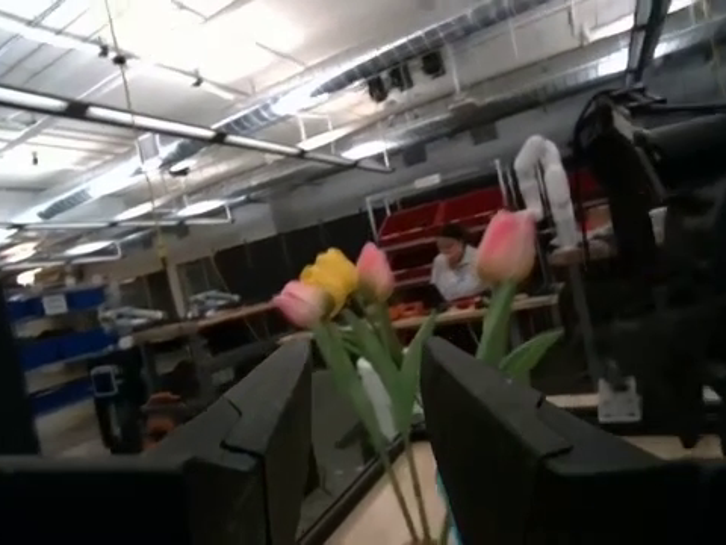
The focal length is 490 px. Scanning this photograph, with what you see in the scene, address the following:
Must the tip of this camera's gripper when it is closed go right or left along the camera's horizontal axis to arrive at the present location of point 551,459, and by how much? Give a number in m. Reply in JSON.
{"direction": "right", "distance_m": 0.020}

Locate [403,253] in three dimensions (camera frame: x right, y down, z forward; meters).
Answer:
(0.309, -0.149, 3.914)

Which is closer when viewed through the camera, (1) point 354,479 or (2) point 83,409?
(1) point 354,479

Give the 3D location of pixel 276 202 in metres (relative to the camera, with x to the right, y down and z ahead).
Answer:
(-0.954, -0.765, 5.299)

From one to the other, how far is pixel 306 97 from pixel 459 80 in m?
1.436

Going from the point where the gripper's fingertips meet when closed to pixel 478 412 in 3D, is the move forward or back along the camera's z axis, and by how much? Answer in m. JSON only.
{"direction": "back", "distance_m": 0.032}

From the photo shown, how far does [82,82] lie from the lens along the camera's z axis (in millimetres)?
3492

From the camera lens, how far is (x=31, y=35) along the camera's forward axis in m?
2.937

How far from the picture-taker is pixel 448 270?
130.35 inches

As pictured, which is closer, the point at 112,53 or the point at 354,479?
the point at 354,479

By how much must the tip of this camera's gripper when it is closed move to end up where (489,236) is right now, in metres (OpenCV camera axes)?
(0.074, -0.042, 0.198)

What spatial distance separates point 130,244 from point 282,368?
224.80 inches

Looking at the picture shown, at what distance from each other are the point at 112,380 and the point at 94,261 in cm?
205.5

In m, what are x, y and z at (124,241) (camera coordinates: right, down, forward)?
(-2.610, -0.340, 5.191)

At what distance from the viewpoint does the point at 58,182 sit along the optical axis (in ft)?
16.431

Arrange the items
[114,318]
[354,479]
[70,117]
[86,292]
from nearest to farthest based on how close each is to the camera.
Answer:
[354,479], [70,117], [114,318], [86,292]

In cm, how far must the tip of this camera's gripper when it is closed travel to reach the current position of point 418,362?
26.0

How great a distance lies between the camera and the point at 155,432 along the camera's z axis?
8.842 ft

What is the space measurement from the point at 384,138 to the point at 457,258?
2274mm

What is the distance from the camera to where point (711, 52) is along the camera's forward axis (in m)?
4.331

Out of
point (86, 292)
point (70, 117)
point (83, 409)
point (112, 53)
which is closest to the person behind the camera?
point (70, 117)

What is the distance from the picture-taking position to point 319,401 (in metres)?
3.682

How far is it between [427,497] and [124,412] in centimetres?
352.7

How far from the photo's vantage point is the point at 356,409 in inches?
13.75

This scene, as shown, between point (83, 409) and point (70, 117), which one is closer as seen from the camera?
point (70, 117)

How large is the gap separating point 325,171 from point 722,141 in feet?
16.343

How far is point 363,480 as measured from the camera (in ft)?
2.163
